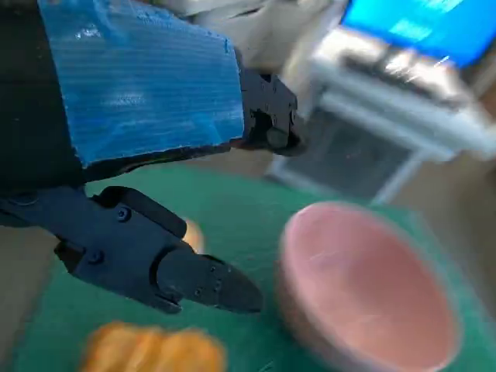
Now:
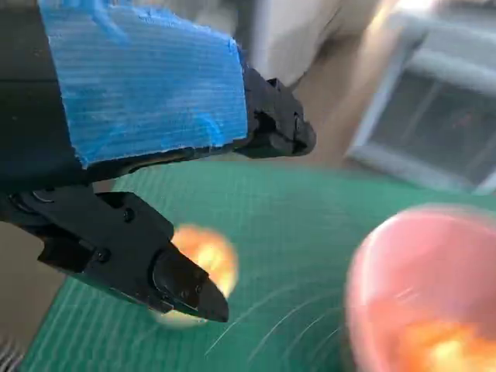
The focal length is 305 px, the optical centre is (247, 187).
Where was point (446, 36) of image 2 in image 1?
[345, 87]
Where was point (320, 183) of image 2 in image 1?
[249, 189]
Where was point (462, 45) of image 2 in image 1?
[355, 95]
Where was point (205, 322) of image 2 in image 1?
hidden
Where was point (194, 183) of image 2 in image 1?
[148, 182]
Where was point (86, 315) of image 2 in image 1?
[63, 281]
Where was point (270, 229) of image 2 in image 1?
[211, 221]
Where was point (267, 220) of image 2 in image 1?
[209, 214]
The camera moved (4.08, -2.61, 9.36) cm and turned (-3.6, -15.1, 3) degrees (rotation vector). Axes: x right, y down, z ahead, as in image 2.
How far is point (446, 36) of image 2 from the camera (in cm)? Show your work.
Match in image 1: (345, 87)
Lens distortion: small
Corrected for the turn = (345, 87) rotated by (3.6, 15.1, -3) degrees = (441, 42)
Parallax in y = 42 − 36 = 6 px, too small to triangulate
Estimated depth ≈ 81.7 cm
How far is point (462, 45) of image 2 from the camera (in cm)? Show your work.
Match in image 1: (355, 95)
Lens distortion: small
Corrected for the turn = (355, 95) rotated by (3.6, 15.1, -3) degrees = (455, 50)
Parallax in x = 455 − 462 = -7 px, too small to triangulate
Estimated depth ≈ 81.6 cm
